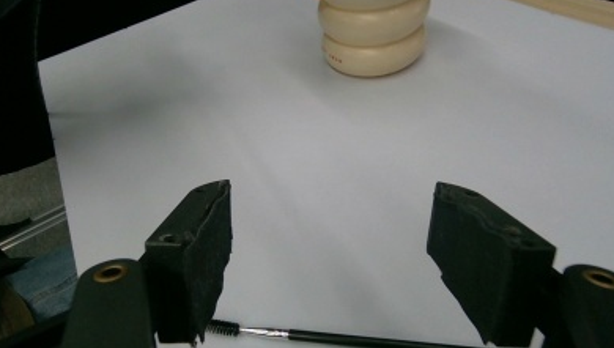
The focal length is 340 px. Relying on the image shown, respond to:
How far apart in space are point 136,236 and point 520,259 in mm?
255

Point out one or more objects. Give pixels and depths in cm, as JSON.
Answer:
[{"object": "thin black spoolie wand", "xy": [358, 339], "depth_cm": 18.3}]

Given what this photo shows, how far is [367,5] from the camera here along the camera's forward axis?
279 mm

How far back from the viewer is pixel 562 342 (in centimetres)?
6.4

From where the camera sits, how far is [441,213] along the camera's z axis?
0.097 metres

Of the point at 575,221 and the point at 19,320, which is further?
the point at 19,320

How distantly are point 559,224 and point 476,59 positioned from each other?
0.184m

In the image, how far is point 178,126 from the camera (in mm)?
335

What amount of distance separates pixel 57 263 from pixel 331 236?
13.49 inches

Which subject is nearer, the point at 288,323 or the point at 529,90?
the point at 288,323

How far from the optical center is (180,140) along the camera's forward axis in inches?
12.58

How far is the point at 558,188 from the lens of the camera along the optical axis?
0.747ft

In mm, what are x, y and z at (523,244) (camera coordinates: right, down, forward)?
(44, 14, 71)

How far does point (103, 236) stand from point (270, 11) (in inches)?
14.10

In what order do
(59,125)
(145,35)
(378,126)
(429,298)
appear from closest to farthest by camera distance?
1. (429,298)
2. (378,126)
3. (59,125)
4. (145,35)

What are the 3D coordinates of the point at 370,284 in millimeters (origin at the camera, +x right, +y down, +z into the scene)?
(38, 66, 204)

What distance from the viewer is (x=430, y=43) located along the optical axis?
0.359 m

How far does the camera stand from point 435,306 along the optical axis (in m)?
0.191
